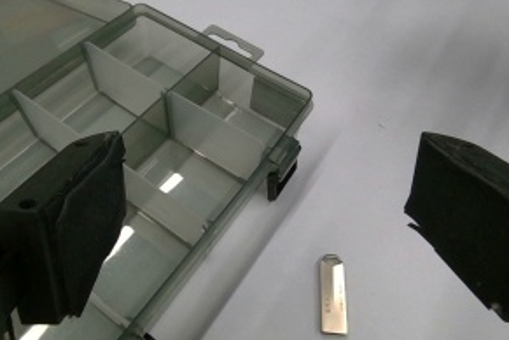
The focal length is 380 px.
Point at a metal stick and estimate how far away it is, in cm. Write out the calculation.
Location: (333, 295)
Endpoints: (330, 254), (334, 333)
Size in the image = √((334 - 330)² + (333 - 254)²) = 79 px
True size ≈ 3.8 cm
Distance from the camera = focal length × true size / size in the image = 380 × 3.8 / 79 = 18.3 cm
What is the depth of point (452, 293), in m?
0.197
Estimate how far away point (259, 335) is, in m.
0.178
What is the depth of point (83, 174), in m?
0.080
